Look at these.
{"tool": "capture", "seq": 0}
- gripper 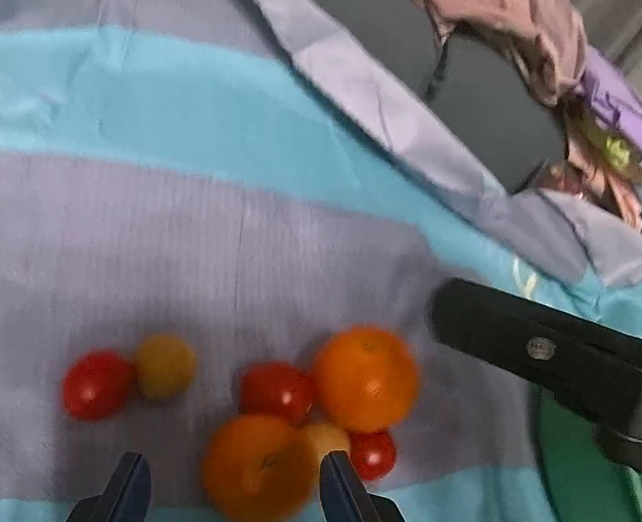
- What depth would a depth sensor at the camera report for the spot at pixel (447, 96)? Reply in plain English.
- Around 511 millimetres.
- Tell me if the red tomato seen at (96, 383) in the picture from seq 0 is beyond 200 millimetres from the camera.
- no
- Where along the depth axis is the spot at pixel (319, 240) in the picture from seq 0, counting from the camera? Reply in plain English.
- The depth is 243 millimetres.
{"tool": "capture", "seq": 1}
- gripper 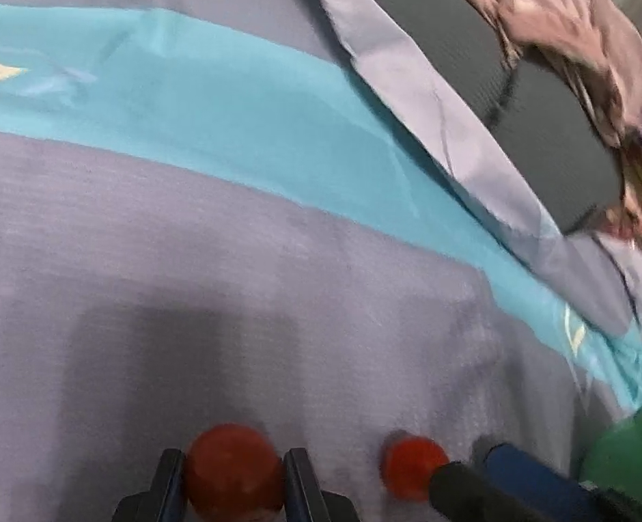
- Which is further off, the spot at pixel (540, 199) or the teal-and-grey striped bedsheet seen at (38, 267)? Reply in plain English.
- It's the spot at pixel (540, 199).
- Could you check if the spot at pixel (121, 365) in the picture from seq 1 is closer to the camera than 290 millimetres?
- yes
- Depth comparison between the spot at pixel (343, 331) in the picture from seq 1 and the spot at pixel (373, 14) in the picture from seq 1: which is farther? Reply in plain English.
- The spot at pixel (373, 14) in the picture from seq 1 is further.
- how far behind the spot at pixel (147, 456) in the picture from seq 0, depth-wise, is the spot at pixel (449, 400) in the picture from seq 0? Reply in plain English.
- The spot at pixel (449, 400) in the picture from seq 0 is farther by 71 millimetres.
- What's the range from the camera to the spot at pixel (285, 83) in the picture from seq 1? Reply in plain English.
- It's about 342 millimetres away.
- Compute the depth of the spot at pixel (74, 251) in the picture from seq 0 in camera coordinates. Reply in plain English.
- Depth: 170 millimetres.
